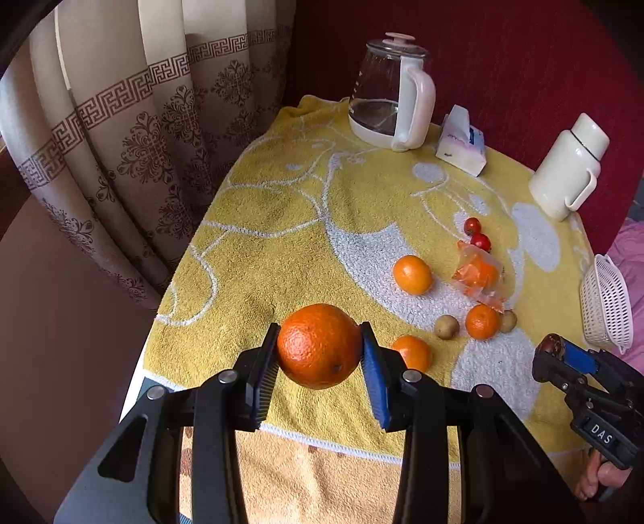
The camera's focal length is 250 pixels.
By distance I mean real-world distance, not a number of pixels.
Prompt: What's the distance between point (265, 198) and point (191, 424)?
Response: Roughly 29.0 cm in a straight line.

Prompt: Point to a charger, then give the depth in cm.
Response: I can't spot any charger.

Prompt: Is the large orange less than 18 cm away from where the picture was taken?
Response: yes

